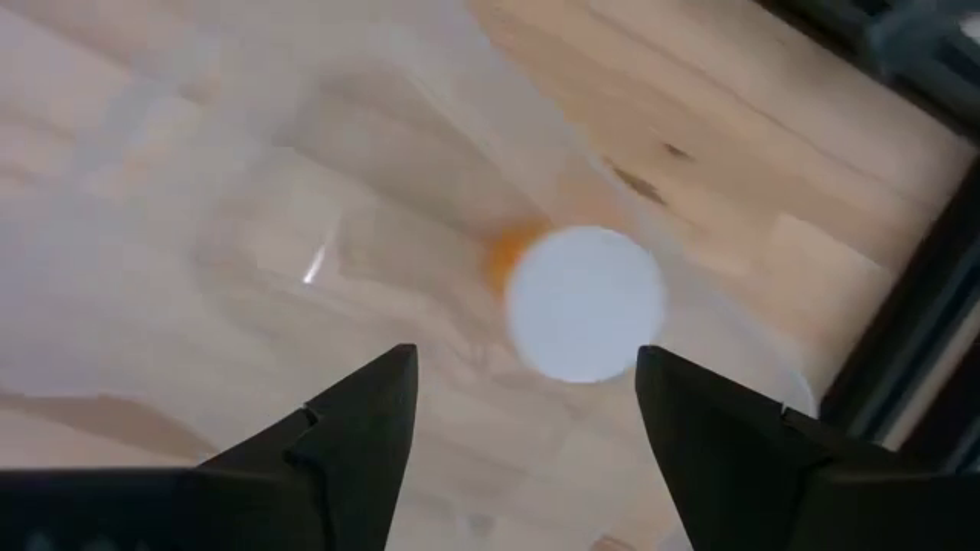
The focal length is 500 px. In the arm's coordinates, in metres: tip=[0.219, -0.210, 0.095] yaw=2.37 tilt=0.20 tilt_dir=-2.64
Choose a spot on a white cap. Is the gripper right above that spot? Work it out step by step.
White cap: at (587, 296)
Spot straight below the gripper: (518, 327)
Error right in the image ≈ 0.019 m
Error up in the image ≈ 0.009 m
Image right, in the arm's axes = (cos(yaw), sin(yaw)) = (cos(2.37), sin(2.37)) = (-0.717, 0.697)
Image up, in the arm's axes = (-sin(yaw), cos(yaw)) = (-0.697, -0.717)
Move = error right × image right + error up × image up = 0.019 × (-0.717, 0.697) + 0.009 × (-0.697, -0.717) = (-0.020, 0.007) m
Goal = tip + move = (0.219, -0.210) + (-0.020, 0.007) = (0.199, -0.203) m
Distance to move = √((-0.020)² + 0.007²) = 0.021 m
Lined up (within 0.02 m)? 0.021 ≥ 0.02, so no
